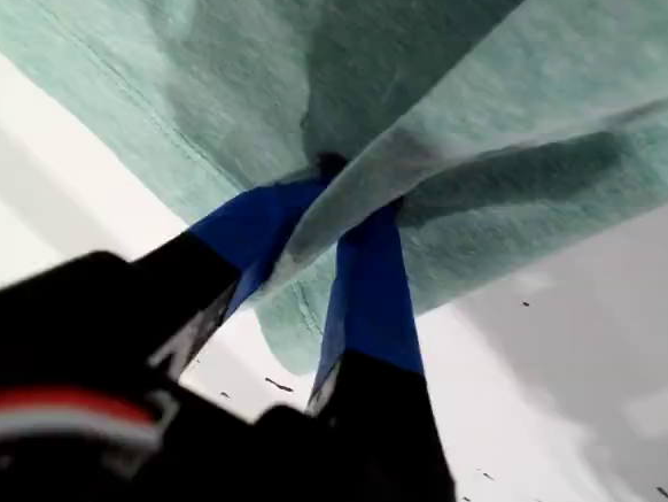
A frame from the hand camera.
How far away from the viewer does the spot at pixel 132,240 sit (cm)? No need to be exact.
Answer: 20 centimeters
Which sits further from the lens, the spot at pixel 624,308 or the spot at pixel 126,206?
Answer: The spot at pixel 126,206
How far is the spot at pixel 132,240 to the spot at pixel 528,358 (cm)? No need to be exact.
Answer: 14 centimeters
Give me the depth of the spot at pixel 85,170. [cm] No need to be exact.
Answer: 19 centimeters
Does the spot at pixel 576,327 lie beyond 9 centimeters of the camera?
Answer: Yes
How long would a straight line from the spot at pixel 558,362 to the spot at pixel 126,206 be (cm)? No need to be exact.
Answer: 15 centimeters
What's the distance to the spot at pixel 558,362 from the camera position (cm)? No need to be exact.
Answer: 17 centimeters
